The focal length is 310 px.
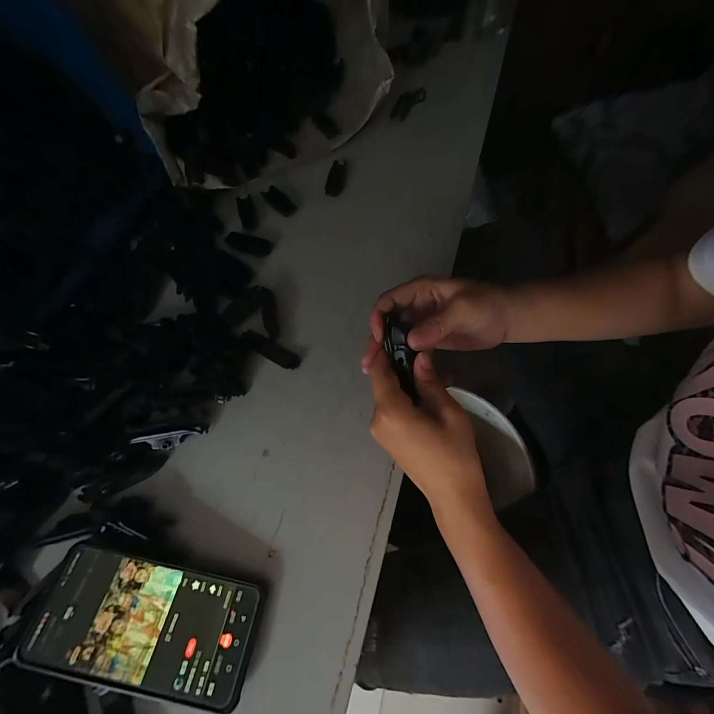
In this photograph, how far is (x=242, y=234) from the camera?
42.0cm

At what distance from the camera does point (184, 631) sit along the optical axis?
244 millimetres

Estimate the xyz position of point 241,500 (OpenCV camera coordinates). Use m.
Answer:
(-0.110, 0.136, 0.296)

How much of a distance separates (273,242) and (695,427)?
0.46 m

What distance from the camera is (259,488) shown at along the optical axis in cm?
30.1

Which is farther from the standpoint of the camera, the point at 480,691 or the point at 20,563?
the point at 480,691

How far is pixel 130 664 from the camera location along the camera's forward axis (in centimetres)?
23.3

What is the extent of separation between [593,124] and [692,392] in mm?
780

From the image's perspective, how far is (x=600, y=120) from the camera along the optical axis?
70.0 cm

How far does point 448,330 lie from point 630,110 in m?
0.85

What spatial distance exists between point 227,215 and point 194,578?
0.43 m

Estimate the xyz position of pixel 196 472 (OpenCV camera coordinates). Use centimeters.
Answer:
(-15.9, 11.5, 30.9)

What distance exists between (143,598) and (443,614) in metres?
0.28

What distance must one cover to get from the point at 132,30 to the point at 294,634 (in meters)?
0.72

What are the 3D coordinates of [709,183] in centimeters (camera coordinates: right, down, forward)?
(50.6, -24.9, 44.8)

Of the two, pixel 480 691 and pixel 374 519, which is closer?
pixel 374 519

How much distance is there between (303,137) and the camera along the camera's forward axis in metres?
0.50

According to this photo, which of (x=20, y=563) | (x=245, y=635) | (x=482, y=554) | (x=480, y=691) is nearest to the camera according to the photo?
(x=482, y=554)

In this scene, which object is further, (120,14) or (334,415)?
(120,14)

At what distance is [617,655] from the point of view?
0.31m

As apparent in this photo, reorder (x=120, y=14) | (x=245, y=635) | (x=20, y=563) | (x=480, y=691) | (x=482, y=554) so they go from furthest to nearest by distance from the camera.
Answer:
(x=120, y=14) > (x=480, y=691) > (x=20, y=563) > (x=245, y=635) > (x=482, y=554)

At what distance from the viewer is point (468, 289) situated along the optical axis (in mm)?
253

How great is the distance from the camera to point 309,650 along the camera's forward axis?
0.25 metres
